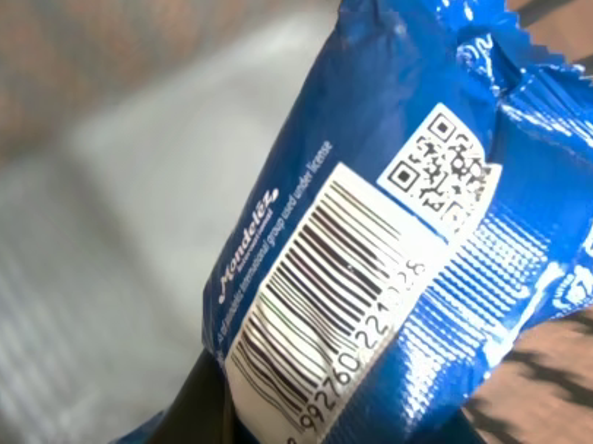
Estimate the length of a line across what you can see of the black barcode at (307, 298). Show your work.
Real size ~ 1.8 cm
Edge pixels: (269, 273), (380, 347)
Size in the image = sqrt((380 - 269)**2 + (347 - 273)**2) = 133 px
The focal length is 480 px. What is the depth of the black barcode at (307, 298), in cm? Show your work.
Depth = focal length * real size / size in the image = 480 * 1.8 / 133 = 6.5 cm
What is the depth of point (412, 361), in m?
0.061
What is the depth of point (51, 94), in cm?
27.3
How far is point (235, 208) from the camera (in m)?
0.328
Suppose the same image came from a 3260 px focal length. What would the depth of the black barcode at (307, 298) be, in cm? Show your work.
Depth = focal length * real size / size in the image = 3260 * 1.8 / 133 = 44.1 cm
